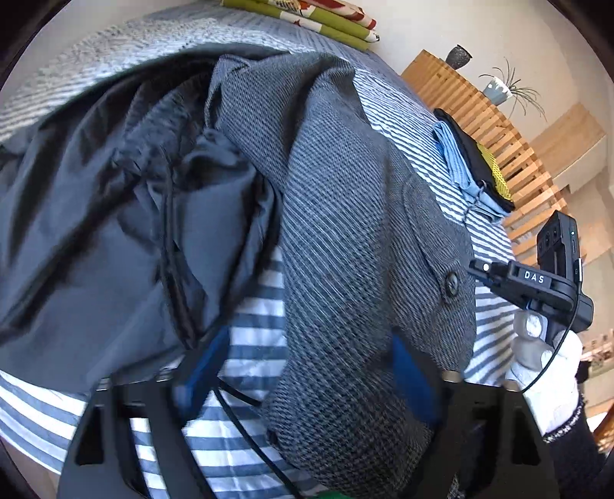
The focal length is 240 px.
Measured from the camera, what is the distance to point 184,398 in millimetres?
52

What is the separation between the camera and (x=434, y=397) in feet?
0.18

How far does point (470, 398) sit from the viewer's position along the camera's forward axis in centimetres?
4.9

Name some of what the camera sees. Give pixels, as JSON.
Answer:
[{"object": "waistband button", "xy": [451, 283]}]

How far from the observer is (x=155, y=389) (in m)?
0.05

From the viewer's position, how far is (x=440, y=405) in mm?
53

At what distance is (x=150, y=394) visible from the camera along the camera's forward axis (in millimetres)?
48

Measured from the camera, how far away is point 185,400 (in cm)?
5.2

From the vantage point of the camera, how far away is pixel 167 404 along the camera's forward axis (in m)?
0.05
